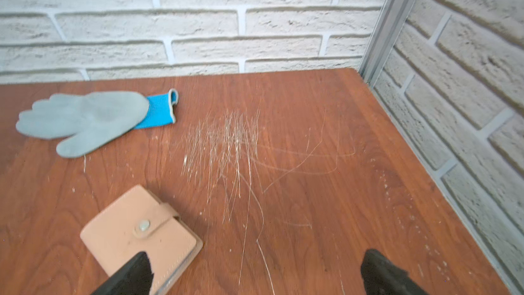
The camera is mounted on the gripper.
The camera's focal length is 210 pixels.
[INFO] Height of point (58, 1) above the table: 129mm.
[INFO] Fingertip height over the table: 153mm.
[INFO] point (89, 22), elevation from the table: 97mm.
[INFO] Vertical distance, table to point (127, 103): 17mm.
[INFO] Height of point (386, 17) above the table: 96mm.
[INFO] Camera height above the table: 257mm.
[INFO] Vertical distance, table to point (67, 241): 0mm.
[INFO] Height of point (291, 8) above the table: 109mm.
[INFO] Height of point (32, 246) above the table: 0mm.
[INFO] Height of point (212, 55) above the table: 31mm.
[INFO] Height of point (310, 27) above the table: 77mm.
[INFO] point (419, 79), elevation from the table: 44mm.
